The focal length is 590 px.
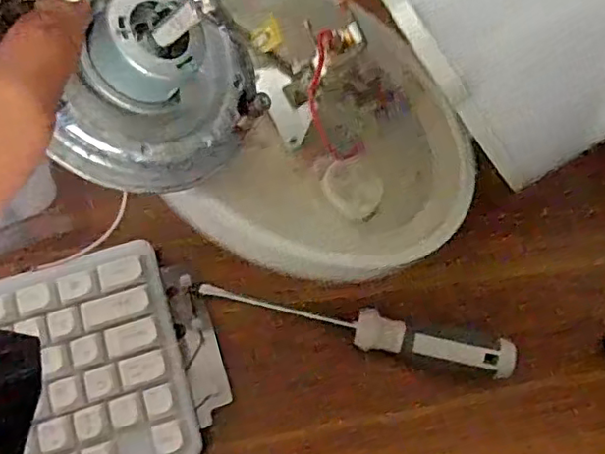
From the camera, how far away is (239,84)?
0.261 meters

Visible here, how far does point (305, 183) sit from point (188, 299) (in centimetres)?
10.5

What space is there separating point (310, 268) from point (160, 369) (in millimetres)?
106

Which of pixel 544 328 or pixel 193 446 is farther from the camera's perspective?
pixel 544 328

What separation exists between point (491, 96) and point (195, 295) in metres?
0.211

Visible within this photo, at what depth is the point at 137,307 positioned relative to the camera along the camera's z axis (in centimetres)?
33.2

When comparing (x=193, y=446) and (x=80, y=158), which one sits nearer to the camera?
(x=80, y=158)

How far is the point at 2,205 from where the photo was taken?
0.171m

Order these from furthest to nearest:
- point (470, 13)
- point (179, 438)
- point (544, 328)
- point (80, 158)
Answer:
point (544, 328)
point (179, 438)
point (80, 158)
point (470, 13)

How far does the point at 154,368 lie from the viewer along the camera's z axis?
321 millimetres

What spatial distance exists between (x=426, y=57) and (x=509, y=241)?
20.2 centimetres

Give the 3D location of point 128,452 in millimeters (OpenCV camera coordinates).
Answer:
(-91, 117, 307)

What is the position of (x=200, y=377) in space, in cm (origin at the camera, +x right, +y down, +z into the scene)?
(-5.7, 8.4, 32.9)

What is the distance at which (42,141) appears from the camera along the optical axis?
178mm

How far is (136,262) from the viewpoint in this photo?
0.339 meters

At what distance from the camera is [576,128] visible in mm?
225

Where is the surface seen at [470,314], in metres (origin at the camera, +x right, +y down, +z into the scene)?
(0.100, 0.052, 0.352)

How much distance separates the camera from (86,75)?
22.7cm

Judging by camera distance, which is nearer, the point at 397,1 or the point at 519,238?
the point at 397,1

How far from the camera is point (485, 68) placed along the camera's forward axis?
199mm

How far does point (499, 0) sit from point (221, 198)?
14.6 cm

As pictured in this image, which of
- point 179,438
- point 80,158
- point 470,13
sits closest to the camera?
point 470,13

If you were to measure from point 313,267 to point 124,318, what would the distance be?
120 millimetres
